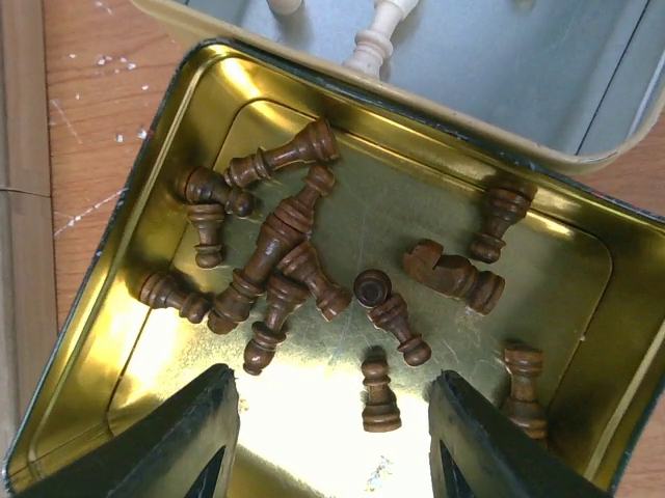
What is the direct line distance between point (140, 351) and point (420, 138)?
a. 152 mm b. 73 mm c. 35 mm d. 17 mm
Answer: a
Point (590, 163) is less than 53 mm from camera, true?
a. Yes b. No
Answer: b
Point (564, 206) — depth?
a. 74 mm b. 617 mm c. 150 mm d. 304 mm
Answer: c
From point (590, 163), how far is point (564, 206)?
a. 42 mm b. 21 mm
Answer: a
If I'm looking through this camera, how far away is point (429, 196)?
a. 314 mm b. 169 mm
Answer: b
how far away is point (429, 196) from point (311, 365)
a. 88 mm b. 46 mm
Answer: a
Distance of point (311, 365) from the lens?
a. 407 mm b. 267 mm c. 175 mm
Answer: c
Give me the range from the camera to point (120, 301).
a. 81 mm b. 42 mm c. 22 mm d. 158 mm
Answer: d
